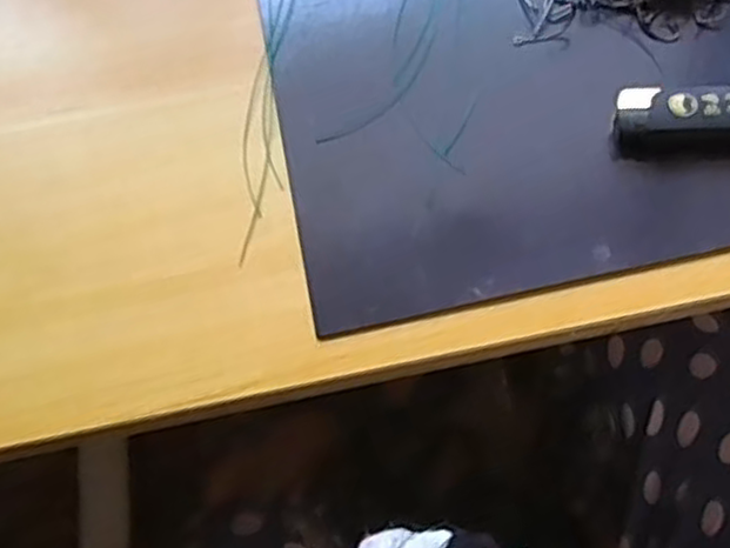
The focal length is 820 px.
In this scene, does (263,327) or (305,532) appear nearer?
(263,327)

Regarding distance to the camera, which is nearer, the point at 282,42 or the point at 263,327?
the point at 263,327

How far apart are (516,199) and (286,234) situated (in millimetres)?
79

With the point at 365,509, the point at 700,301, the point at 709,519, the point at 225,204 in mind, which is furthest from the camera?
the point at 365,509

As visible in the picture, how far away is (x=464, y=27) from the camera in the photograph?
1.000ft

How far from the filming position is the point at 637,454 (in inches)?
21.80

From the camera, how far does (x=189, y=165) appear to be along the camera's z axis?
298mm

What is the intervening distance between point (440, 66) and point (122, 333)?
143 mm

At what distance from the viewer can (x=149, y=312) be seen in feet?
0.928

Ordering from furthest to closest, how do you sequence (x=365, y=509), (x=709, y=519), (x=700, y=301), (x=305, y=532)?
(x=365, y=509)
(x=305, y=532)
(x=709, y=519)
(x=700, y=301)

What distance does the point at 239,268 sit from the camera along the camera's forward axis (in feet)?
0.932

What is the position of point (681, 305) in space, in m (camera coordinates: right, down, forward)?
(0.106, 0.010, 0.263)

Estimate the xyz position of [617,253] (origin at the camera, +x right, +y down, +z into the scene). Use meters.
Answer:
(0.086, -0.007, 0.268)

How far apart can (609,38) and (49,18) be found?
0.211m

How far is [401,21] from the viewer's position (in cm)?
31.0

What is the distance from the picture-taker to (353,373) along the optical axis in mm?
266

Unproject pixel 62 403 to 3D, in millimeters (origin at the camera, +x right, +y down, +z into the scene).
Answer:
(-92, 41, 274)

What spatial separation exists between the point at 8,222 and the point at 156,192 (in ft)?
0.162

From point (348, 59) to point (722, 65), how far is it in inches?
5.42

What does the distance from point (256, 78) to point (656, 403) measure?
372mm

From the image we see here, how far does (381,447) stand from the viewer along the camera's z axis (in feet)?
3.286

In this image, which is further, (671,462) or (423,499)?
(423,499)

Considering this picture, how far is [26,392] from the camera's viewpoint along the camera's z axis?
10.88 inches
